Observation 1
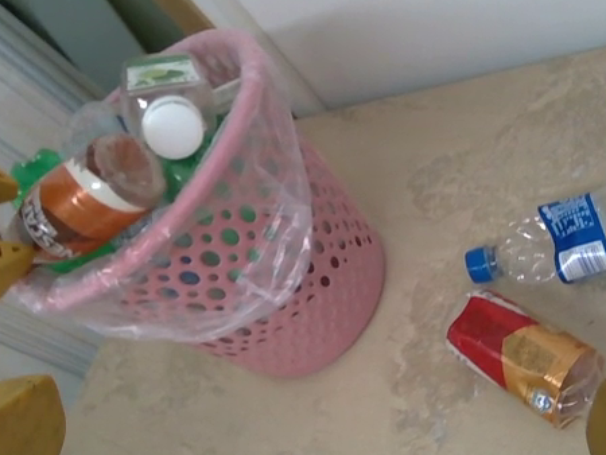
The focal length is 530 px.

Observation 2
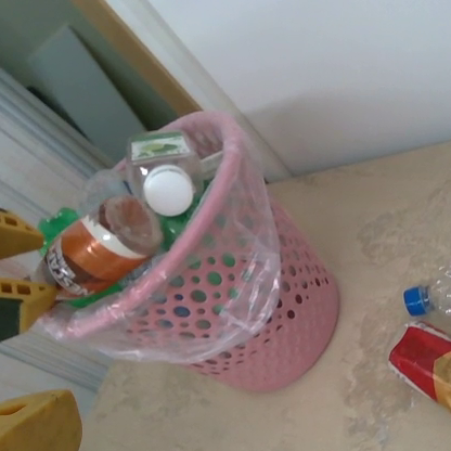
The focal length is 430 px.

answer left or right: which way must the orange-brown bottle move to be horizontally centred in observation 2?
Right.
